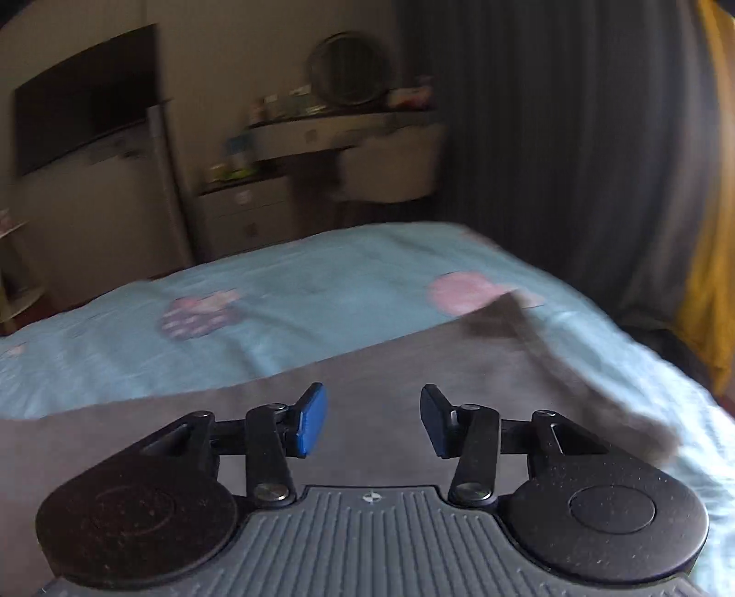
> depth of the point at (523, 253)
1236 mm.
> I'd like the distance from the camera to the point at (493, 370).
303 mm.
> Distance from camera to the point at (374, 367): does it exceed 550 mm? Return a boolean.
False
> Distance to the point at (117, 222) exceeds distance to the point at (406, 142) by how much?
241 mm.
